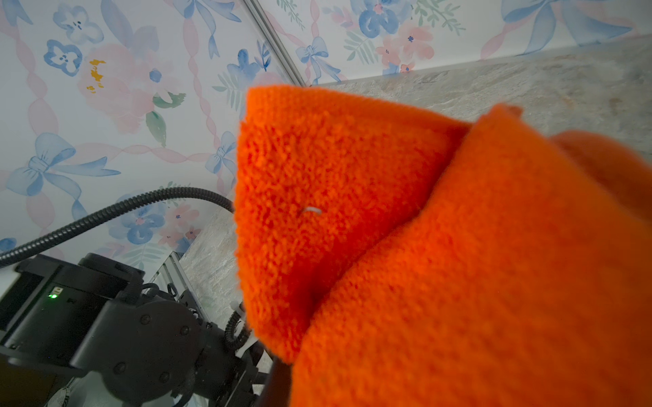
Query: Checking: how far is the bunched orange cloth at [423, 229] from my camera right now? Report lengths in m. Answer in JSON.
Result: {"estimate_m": 0.059}
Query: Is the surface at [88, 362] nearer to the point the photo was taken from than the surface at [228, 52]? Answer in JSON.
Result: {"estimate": true}
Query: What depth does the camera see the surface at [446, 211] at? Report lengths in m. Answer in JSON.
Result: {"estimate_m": 0.057}
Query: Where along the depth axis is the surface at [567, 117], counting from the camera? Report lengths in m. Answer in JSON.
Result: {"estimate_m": 0.335}
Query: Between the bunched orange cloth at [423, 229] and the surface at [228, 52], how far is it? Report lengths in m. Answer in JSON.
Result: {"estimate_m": 0.865}
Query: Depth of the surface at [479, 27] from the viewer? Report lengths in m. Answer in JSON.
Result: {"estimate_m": 0.451}
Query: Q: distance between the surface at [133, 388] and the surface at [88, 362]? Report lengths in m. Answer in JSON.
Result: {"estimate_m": 0.033}
